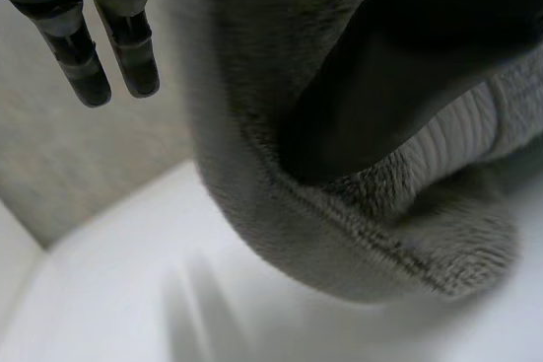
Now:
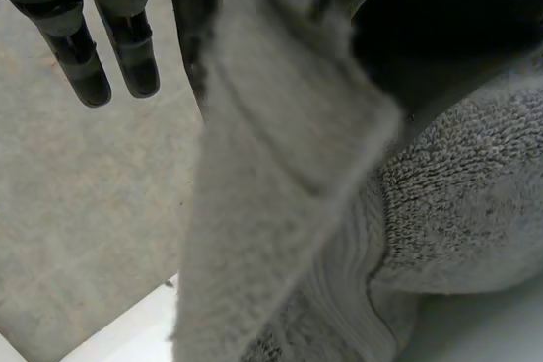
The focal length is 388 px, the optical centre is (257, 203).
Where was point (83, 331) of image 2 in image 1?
[85, 212]
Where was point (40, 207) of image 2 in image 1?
[43, 74]
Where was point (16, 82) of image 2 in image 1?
out of view
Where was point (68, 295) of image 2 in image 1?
[71, 173]
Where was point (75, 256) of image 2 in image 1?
[79, 133]
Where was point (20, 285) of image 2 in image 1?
[21, 156]
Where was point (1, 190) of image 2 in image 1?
[0, 50]
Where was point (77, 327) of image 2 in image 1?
[79, 207]
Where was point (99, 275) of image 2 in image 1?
[103, 156]
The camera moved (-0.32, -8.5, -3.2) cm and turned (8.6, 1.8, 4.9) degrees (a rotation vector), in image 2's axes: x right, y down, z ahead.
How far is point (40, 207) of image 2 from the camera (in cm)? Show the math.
Same point in image 1: (43, 74)
Lens distortion: small
Without the rotation = (43, 74) rotated by (-8.6, -1.8, -4.9) degrees = (27, 153)
Shift in y = 153 - 207 = -54 px
Pixels from centre = 153 - 203 = -50 px
Depth = (focal length · move down - pixels from centre · move ahead) / shift = (388 · (-8.5) - (-50) · (-3.2)) / (-54) = (-3298 - 160) / (-54) = -3458 / (-54) = 64.0 cm
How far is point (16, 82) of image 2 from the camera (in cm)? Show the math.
Same point in image 1: out of view, so can't triangulate
Depth by eye ≈ 60.0 cm
